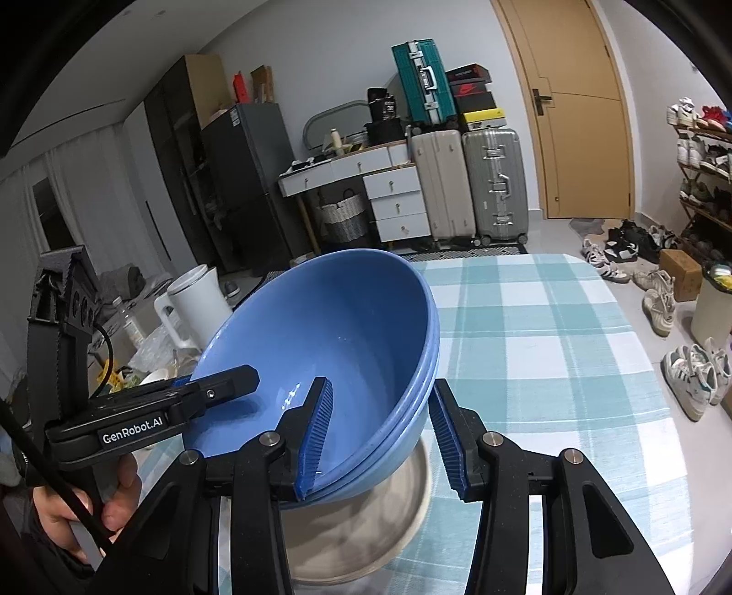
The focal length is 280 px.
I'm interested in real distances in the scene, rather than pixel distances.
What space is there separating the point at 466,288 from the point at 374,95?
1782mm

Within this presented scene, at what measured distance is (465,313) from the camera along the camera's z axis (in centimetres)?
47.5

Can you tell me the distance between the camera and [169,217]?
8.201ft

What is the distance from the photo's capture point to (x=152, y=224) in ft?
8.466

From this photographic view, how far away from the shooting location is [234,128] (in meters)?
1.724

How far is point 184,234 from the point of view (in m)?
2.631

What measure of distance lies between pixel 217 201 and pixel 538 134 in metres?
3.150

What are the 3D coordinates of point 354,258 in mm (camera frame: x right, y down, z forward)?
(-18, -41, 197)

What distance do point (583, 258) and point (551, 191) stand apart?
103.7 centimetres

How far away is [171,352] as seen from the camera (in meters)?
0.747

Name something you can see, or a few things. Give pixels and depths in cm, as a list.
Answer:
- plate (366, 527): 21.2 cm
- bowls (339, 339): 21.5 cm

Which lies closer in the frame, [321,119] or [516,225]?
[516,225]

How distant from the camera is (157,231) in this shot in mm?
2639

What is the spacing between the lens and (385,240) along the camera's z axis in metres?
2.149

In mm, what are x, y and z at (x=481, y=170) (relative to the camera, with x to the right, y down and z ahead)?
(663, -945, 1555)

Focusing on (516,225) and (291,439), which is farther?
(516,225)

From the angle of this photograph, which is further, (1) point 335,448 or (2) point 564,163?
(2) point 564,163

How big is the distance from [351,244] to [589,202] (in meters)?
2.325
